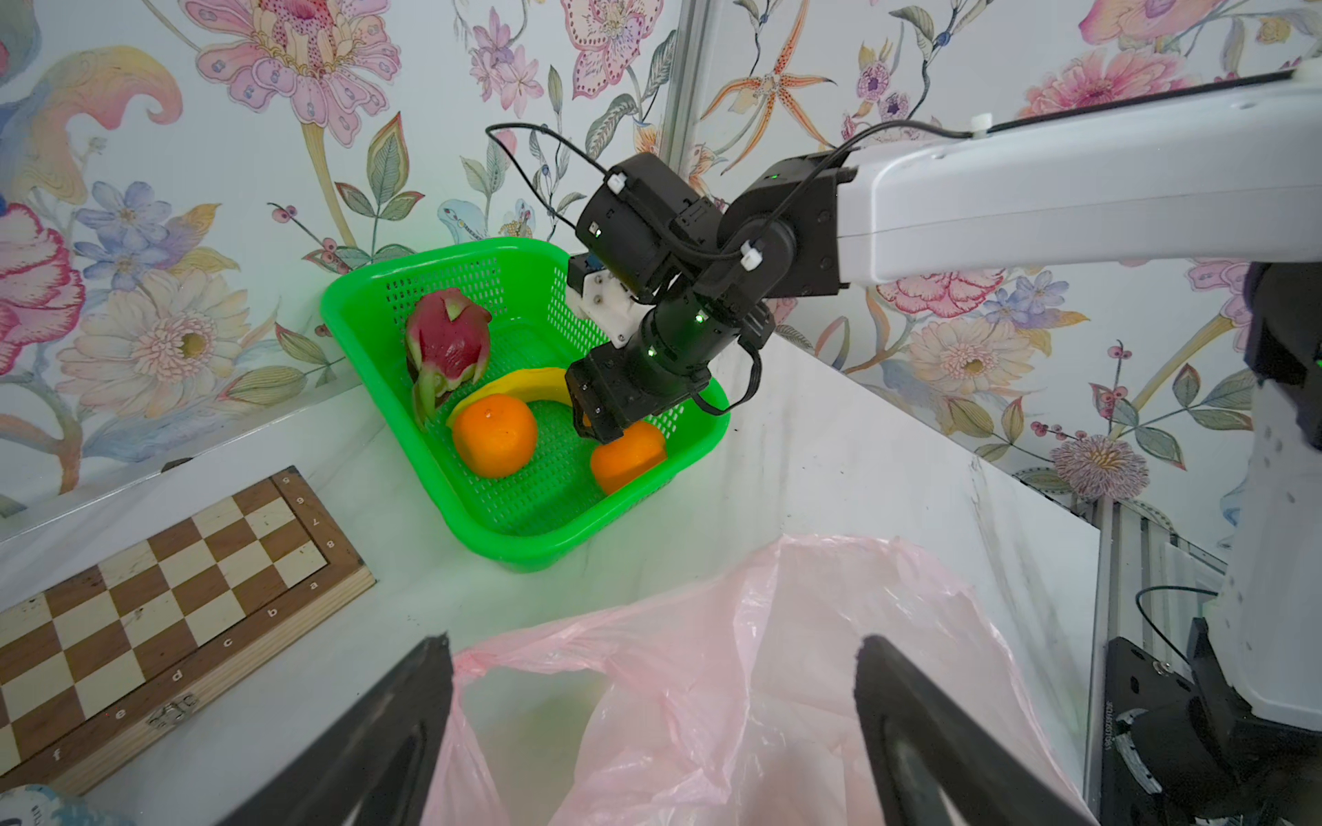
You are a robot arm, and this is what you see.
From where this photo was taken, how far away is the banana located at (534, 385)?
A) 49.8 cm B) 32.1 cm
A
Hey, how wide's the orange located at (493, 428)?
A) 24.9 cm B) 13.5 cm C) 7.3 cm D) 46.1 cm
C
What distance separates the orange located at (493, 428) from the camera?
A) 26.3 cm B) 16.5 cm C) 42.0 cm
C
